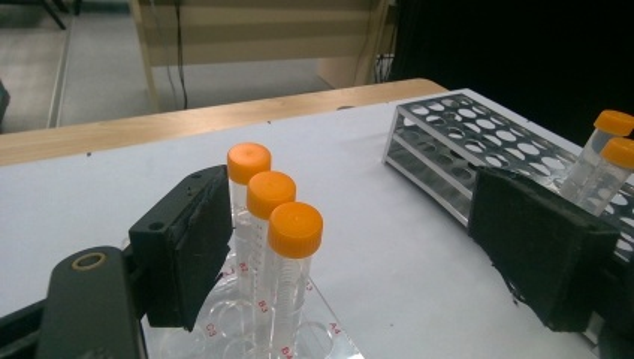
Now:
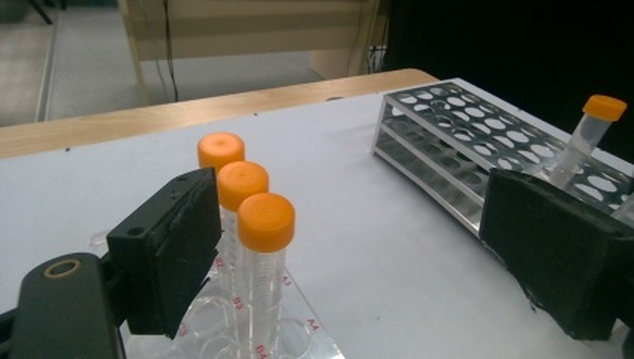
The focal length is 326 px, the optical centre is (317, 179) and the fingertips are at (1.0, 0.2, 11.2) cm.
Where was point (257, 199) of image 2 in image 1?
[287, 208]
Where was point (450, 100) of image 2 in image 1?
[462, 112]
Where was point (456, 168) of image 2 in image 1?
[467, 178]
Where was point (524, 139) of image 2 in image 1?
[534, 151]
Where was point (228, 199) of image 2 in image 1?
[257, 207]
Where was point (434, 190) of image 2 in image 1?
[444, 199]
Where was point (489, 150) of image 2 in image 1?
[500, 162]
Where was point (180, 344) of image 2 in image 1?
[207, 345]
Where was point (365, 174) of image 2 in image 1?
[377, 183]
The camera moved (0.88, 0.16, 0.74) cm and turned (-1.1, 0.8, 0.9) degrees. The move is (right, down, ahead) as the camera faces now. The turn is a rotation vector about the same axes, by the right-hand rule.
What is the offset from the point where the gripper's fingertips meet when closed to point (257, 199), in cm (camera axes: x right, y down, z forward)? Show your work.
Match in image 1: (287, 208)
Lens distortion: small
Corrected for the turn = (287, 208) rotated by (1.1, -0.8, -0.9) degrees = (283, 202)
Parallax in x = 283 - 257 = 26 px
Pixels from centre = 283 - 317 = -34 px
Depth = (focal length * move right - pixels from centre * move ahead) / parallax = (326 * 0.88 - (-34) * 0.74) / 26 = (286.88 - (-25.16)) / 26 = 312.04 / 26 = 12.0 cm
Right of the camera = (x - centre x) * depth / focal length = (257 - 317) * 12.0 / 326 = -2.2 cm
Down from the camera = (y - centre y) * depth / focal length = (199 - 179) * 12.0 / 326 = 0.7 cm
Offset = (right, down, depth) - fingertips = (-2.2, 0.7, 12.0) - (1.0, 0.2, 11.2) = (-3.2, 0.5, 0.8) cm
Between the fingers? maybe
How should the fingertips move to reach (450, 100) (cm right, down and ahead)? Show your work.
Match in image 1: (462, 112)
Lens distortion: small
Corrected for the turn = (462, 112) rotated by (1.1, -0.8, -0.9) degrees = (456, 104)
Parallax in x = 456 - 450 = 6 px, too small to triangulate
Depth by eye ≈ 32.6 cm
Right of the camera ≈ 13.5 cm
Down from the camera ≈ -7.9 cm
Offset = (right, down, depth) - fingertips = (13.5, -7.9, 32.6) - (1.0, 0.2, 11.2) = (12.5, -8.1, 21.4) cm
Between the fingers? no
